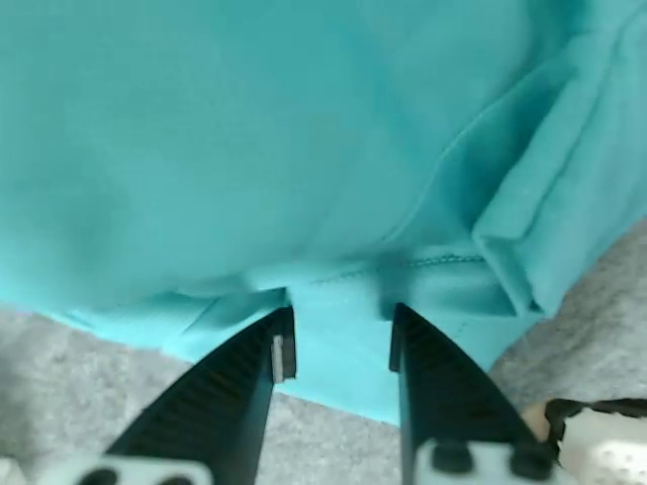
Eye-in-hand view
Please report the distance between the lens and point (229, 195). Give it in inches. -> Approx. 4.3 in
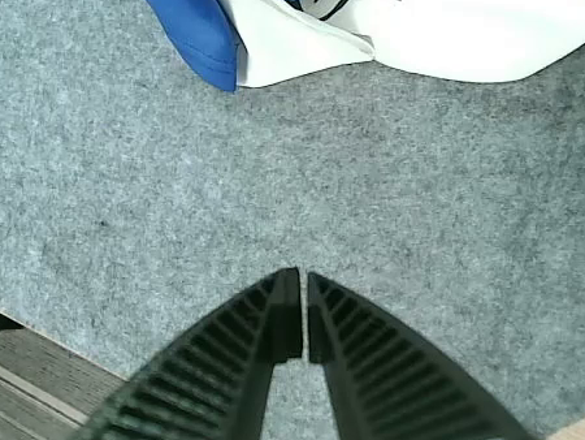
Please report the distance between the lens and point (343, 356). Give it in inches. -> Approx. 4.1 in
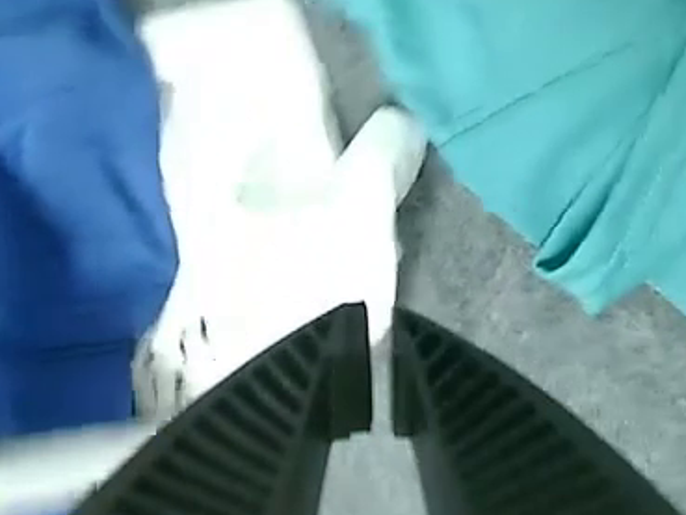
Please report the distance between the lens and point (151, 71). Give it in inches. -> Approx. 11.9 in
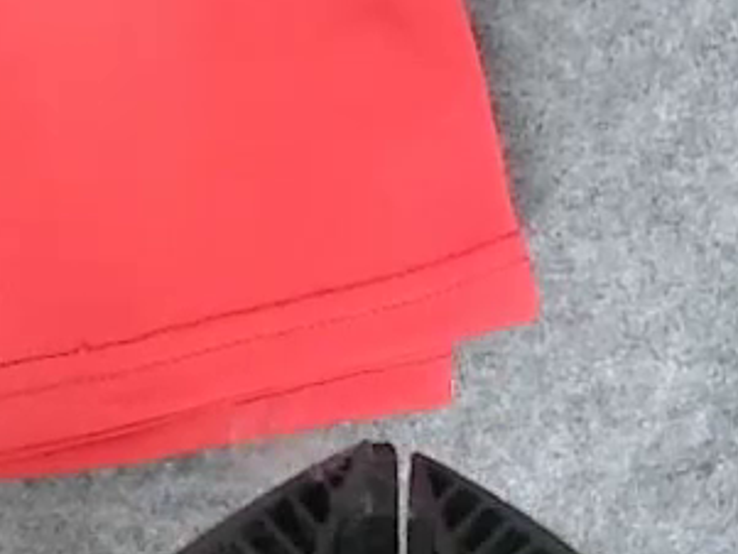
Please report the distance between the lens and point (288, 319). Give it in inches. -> Approx. 9.6 in
